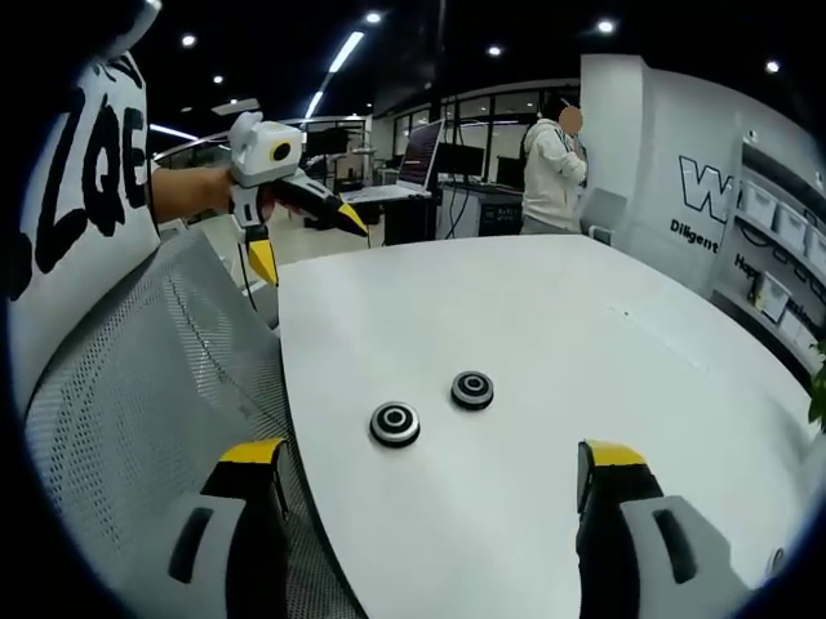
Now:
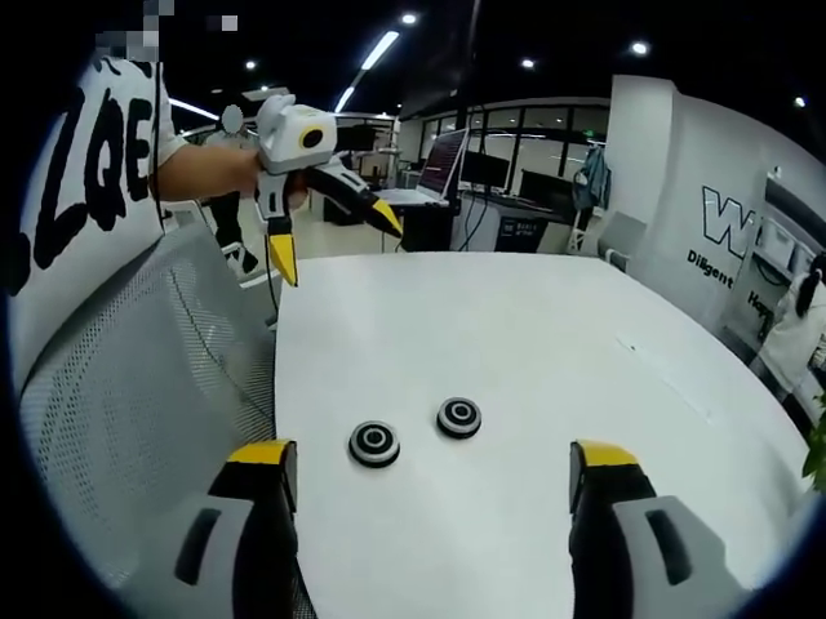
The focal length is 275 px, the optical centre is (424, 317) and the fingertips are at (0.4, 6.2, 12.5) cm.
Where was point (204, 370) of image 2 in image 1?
[214, 376]
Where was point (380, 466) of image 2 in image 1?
[402, 445]
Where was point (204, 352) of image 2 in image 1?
[208, 360]
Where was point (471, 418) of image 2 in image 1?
[484, 389]
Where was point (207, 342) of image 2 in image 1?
[210, 350]
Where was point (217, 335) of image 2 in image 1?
[221, 342]
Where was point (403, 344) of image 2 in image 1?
[405, 329]
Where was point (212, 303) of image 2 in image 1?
[213, 310]
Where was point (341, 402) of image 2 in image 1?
[354, 390]
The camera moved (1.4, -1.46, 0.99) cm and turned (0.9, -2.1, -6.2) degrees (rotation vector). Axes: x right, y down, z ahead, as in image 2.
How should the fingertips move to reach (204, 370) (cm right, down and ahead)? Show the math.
Same point in image 1: (214, 376)
Lens distortion: too large to triangulate
Depth by eye ≈ 19.1 cm
Right of the camera ≈ -20.5 cm
Down from the camera ≈ 4.9 cm
Offset = (right, down, depth) - fingertips = (-20.5, 4.9, 19.1) - (0.4, 6.2, 12.5) = (-20.9, -1.3, 6.6) cm
If I closed now, would that point be between the fingertips? no
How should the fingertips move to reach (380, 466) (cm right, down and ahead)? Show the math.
Same point in image 1: (402, 445)
Lens distortion: too large to triangulate
Depth by eye ≈ 20.7 cm
Right of the camera ≈ -3.8 cm
Down from the camera ≈ 12.7 cm
Offset = (right, down, depth) - fingertips = (-3.8, 12.7, 20.7) - (0.4, 6.2, 12.5) = (-4.2, 6.5, 8.2) cm
If I closed now, would that point be between the fingertips? no
